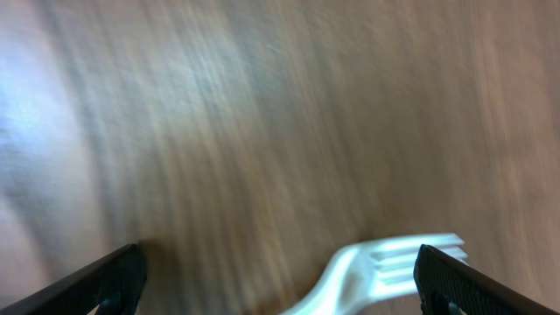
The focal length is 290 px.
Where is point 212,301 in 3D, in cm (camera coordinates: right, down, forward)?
(-2.6, 5.4, 10.7)

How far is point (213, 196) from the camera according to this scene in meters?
0.10

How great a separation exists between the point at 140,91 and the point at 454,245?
15.2 cm

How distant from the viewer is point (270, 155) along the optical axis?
0.11m

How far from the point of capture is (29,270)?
9.1cm

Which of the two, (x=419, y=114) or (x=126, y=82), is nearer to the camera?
(x=126, y=82)

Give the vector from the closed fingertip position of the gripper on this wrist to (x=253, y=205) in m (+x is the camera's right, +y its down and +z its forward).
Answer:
(-0.009, -0.016, 0.014)

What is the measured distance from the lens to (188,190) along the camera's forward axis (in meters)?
0.10

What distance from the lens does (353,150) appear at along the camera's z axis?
12.0 cm

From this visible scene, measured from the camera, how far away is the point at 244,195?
0.11 meters

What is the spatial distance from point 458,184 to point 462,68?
0.06m

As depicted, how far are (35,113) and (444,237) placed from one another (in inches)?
6.68

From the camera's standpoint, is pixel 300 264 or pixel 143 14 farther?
pixel 300 264

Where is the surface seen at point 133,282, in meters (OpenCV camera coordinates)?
(-0.047, 0.039, 0.089)

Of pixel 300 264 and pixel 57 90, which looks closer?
pixel 57 90

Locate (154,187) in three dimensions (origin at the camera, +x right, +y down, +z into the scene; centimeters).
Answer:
(-4.4, 1.0, 9.9)

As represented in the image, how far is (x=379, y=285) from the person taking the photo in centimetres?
12.0

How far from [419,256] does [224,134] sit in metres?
0.08

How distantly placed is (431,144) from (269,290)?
9.6cm

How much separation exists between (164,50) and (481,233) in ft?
0.54

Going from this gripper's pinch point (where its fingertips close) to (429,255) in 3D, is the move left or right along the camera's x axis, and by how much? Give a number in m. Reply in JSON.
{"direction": "right", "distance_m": 0.047}

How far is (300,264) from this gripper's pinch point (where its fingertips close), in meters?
0.02

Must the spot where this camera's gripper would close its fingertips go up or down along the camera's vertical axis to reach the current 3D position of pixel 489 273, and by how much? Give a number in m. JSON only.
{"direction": "down", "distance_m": 0.026}

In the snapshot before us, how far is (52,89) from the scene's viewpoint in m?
0.09

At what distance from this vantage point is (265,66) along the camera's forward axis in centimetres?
10.8
